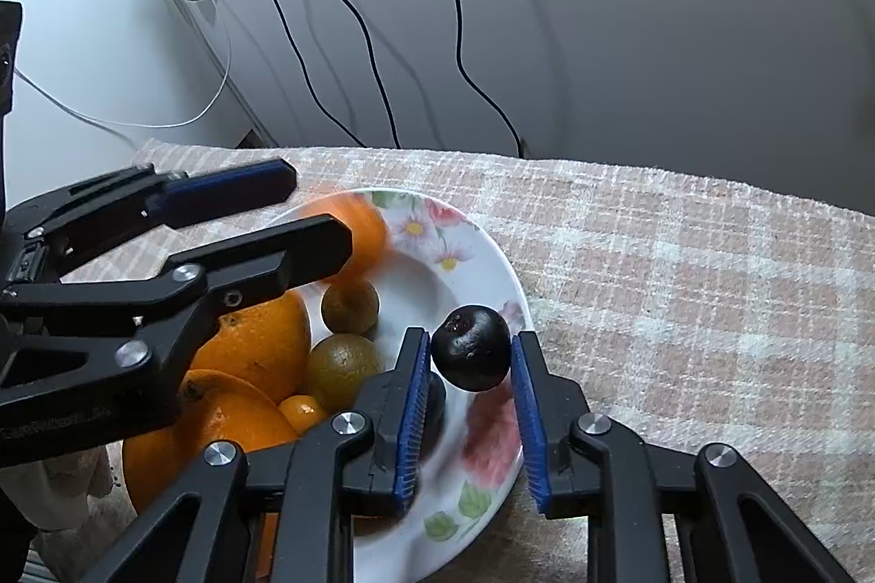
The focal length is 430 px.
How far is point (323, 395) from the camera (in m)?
0.145
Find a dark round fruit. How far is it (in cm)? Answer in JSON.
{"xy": [470, 347], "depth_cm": 11.7}
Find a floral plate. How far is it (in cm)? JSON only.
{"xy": [463, 517], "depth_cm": 10.8}
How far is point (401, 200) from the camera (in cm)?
19.2
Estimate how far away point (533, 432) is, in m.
0.079
